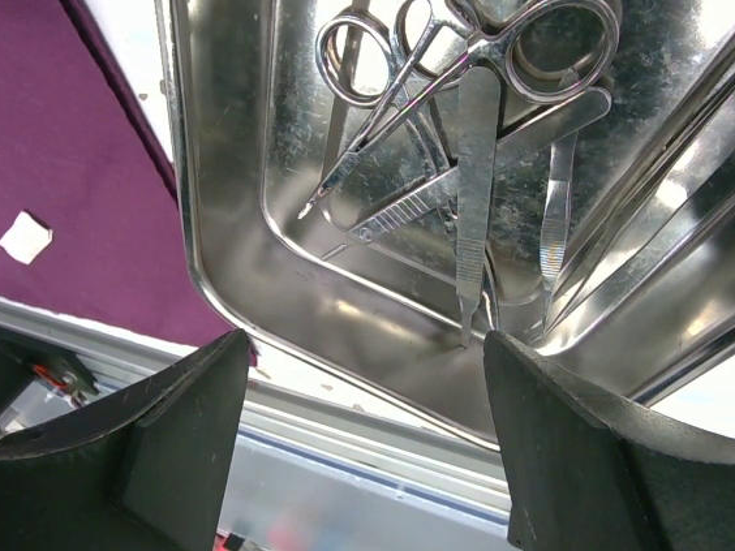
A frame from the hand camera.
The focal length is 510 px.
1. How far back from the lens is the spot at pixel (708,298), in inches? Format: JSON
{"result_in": 5.6}
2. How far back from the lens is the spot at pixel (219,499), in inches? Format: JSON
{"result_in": 4.7}
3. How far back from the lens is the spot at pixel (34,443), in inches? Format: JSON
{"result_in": 2.7}
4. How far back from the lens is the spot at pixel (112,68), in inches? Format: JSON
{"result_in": 7.8}
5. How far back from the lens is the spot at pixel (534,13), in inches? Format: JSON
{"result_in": 4.8}
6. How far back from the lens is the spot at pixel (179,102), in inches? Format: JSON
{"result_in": 5.3}
